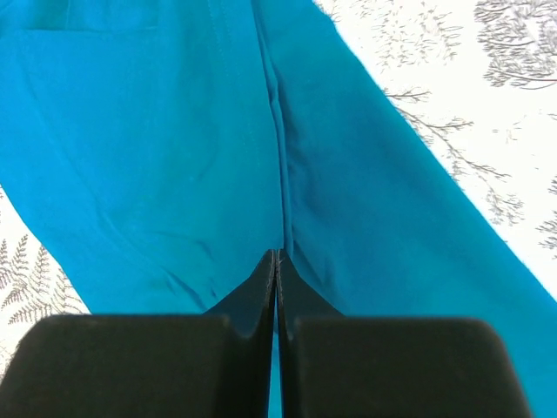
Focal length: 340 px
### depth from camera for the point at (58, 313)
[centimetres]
approx. 25.4 cm

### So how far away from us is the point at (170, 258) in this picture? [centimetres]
approx. 21.1 cm

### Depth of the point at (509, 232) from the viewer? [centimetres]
approx. 17.4 cm

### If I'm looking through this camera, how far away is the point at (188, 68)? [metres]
approx. 0.192 m

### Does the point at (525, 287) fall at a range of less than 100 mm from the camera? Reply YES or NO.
NO

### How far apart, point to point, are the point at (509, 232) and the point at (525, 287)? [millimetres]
approx. 28 mm

